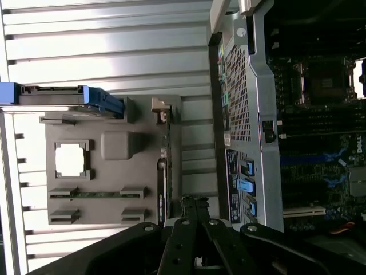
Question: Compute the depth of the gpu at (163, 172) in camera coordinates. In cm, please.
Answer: I'd say 29.0 centimeters.

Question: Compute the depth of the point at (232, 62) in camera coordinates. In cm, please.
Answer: I'd say 27.4 centimeters.

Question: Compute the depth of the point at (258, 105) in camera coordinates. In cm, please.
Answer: I'd say 19.9 centimeters.

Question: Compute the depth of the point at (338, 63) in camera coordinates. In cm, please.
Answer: I'd say 34.6 centimeters.

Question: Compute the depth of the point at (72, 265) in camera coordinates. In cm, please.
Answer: I'd say 7.5 centimeters.

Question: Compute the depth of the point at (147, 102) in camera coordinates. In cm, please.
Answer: I'd say 36.1 centimeters.

